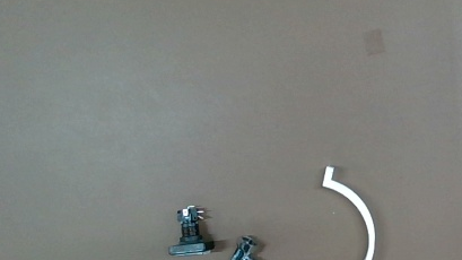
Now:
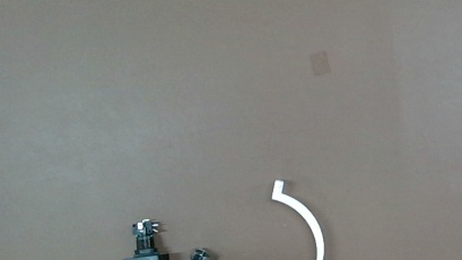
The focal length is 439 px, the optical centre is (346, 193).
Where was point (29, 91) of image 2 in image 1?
[71, 71]
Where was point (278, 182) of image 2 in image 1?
[328, 168]
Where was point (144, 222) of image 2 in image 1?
[189, 208]
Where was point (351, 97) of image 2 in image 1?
[407, 79]
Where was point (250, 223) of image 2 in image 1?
[298, 210]
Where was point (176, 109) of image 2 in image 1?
[222, 90]
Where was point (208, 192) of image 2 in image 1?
[255, 178]
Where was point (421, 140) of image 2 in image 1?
out of view
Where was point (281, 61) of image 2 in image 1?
[333, 40]
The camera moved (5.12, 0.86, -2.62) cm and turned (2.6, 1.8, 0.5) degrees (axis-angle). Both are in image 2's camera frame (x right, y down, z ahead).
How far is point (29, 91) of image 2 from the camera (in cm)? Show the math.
In image 1: (71, 71)
Lens distortion: small
Without the rotation = (71, 71) rotated by (-2.6, -1.8, -0.5) degrees = (54, 92)
Parallax in x = 54 - 29 = 25 px
Pixels from centre = 54 - 346 = -292 px
Depth = (focal length × move right - pixels from centre × move ahead) / parallax = (439 × 5.12 - (-292) × (-2.62)) / 25 = (2247.68 - 765.04) / 25 = 1482.64 / 25 = 59.3 cm
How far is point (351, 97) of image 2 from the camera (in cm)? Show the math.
In image 1: (407, 79)
Lens distortion: small
Without the rotation = (407, 79) rotated by (-2.6, -1.8, -0.5) degrees = (392, 100)
Parallax in x = 392 - 351 = 41 px
Pixels from centre = 392 - 346 = 46 px
Depth = (focal length × move right - pixels from centre × move ahead) / parallax = (439 × 5.12 - 46 × (-2.62)) / 41 = (2247.68 - (-120.52)) / 41 = 2368.2 / 41 = 57.8 cm
